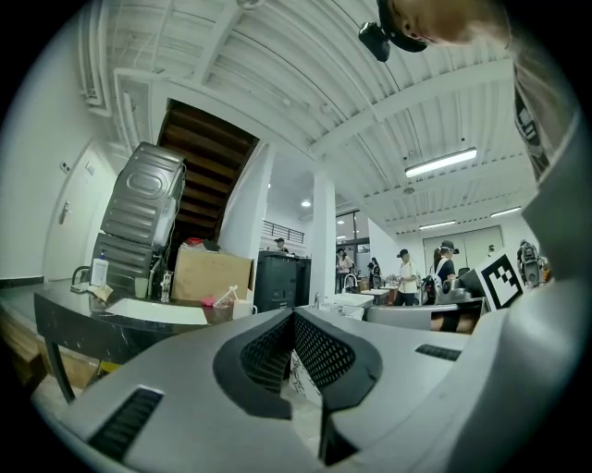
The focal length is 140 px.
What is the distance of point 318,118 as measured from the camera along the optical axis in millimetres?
1401

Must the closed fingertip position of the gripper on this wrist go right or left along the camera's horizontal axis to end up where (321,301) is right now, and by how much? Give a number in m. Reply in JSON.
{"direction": "right", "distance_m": 0.233}

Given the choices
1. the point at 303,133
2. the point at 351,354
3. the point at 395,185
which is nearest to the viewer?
the point at 351,354

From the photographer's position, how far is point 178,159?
35.86 inches

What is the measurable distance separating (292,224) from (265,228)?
50.82 inches

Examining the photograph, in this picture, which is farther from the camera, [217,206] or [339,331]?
[217,206]

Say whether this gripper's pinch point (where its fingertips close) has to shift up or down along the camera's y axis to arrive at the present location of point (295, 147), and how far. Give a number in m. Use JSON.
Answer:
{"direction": "up", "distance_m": 1.198}

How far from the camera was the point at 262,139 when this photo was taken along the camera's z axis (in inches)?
58.79

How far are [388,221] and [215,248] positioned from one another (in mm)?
4892

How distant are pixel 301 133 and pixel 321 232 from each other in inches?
54.96

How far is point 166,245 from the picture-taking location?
102.1 cm

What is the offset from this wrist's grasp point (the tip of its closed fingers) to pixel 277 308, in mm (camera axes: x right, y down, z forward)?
(-221, 731, 1321)

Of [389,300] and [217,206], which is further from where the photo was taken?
[389,300]

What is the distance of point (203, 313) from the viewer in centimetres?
56.9

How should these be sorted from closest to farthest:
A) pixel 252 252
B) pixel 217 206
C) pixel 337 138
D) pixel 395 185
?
1. pixel 252 252
2. pixel 337 138
3. pixel 217 206
4. pixel 395 185

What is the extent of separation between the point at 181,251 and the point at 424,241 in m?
6.893

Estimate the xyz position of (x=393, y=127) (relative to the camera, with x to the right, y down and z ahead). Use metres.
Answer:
(1.251, -1.410, 1.308)

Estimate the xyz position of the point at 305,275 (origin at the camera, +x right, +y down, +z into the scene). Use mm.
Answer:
(136, 567, 1989)

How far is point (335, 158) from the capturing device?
2.031m

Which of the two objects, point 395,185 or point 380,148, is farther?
point 395,185

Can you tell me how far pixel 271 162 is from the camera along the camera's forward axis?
1.558 metres

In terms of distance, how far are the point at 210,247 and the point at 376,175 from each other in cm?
293.8

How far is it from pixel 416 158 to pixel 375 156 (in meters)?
0.725

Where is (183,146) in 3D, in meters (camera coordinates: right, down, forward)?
(-1.504, -1.213, 1.366)

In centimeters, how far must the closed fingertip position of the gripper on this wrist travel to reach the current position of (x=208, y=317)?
68.0

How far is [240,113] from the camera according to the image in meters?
1.139

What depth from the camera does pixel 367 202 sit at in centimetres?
300.8
